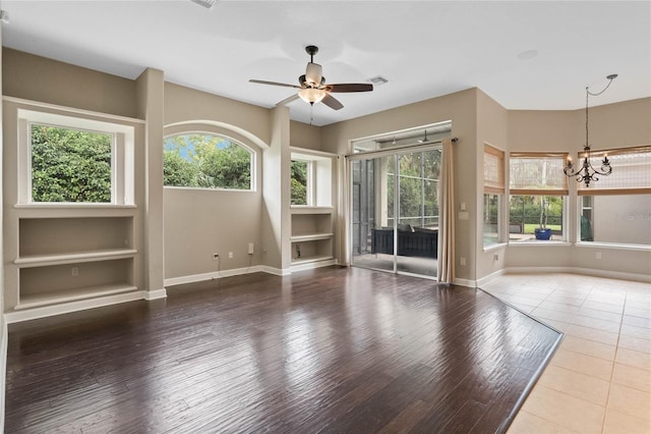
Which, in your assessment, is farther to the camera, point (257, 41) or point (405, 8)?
point (257, 41)

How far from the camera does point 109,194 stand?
15.7 ft

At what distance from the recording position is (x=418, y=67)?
4.47 meters

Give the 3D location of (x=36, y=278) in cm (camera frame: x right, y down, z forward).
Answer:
(-368, 78, 412)

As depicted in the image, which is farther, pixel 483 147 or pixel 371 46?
pixel 483 147

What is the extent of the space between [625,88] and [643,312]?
11.3ft

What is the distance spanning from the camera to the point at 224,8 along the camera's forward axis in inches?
125

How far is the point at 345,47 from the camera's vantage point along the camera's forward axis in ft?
12.8

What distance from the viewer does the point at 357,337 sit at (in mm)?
3266

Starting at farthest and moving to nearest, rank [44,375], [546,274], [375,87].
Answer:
[546,274]
[375,87]
[44,375]

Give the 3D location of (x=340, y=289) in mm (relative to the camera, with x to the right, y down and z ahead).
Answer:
(235, 1159, 5168)

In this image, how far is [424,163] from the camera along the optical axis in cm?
605

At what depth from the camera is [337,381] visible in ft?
8.04

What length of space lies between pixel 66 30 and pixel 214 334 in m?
3.67

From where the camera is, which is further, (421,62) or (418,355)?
(421,62)

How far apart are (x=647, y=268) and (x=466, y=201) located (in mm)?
3463

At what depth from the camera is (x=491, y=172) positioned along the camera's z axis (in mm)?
5934

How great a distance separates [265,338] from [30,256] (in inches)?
124

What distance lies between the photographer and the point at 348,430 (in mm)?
1917

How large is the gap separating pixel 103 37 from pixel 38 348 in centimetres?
334

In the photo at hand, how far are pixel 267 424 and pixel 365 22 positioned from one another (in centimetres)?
367

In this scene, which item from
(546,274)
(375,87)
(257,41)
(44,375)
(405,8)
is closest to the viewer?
(44,375)

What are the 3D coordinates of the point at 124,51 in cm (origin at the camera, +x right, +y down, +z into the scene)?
(-249, -205, 402)
